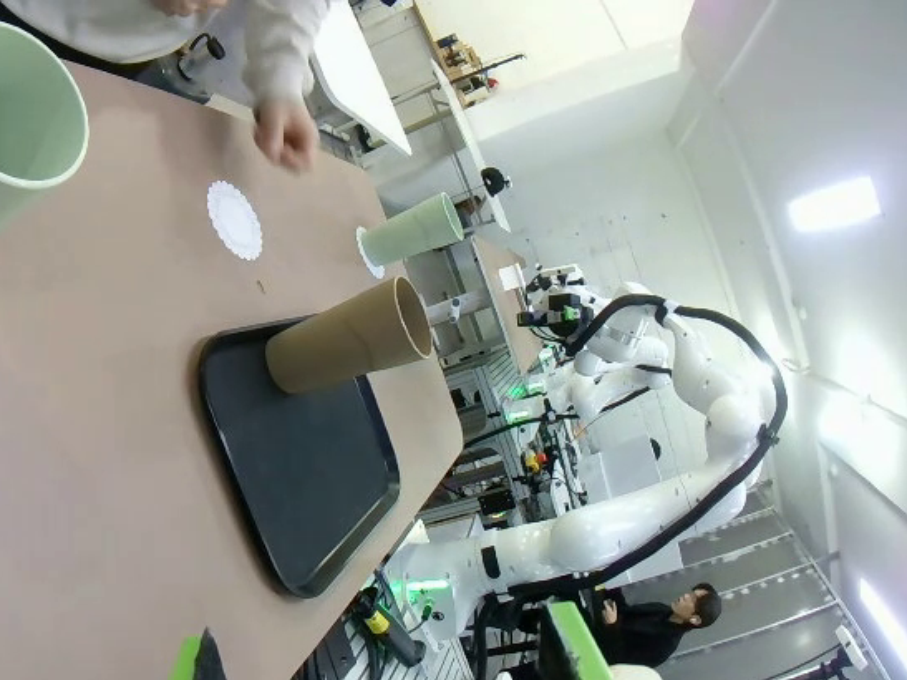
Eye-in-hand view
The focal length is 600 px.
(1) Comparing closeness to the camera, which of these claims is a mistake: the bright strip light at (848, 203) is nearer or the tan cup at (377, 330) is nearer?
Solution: the bright strip light is nearer
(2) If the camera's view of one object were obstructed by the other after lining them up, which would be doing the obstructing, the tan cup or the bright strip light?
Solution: the tan cup
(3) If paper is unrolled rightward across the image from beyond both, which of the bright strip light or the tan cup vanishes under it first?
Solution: the tan cup
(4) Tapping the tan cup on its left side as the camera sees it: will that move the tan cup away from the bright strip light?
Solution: no
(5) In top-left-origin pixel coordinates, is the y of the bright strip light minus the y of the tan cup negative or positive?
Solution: negative
